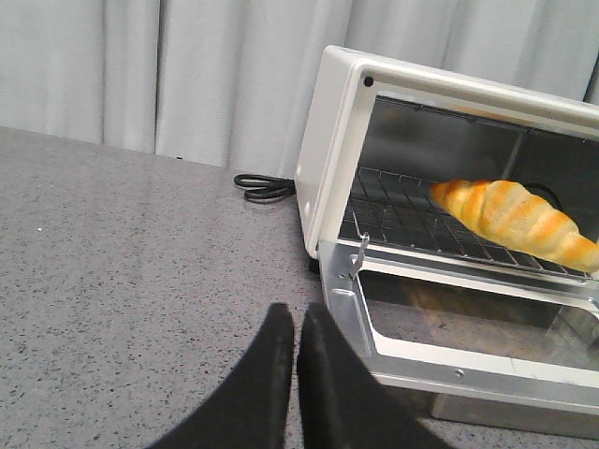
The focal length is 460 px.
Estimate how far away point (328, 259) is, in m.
0.399
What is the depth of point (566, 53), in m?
0.687
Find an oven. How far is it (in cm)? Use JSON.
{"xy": [462, 318], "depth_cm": 43.4}
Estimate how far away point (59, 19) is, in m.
0.610
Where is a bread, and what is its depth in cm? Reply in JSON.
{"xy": [508, 215], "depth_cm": 40.4}
